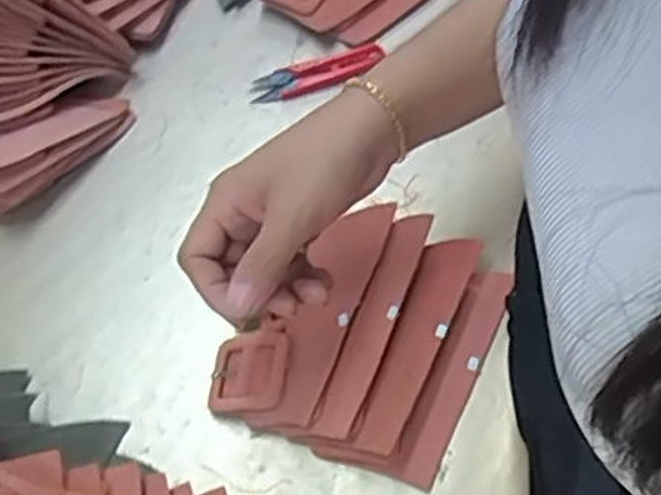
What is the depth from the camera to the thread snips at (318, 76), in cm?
61.0
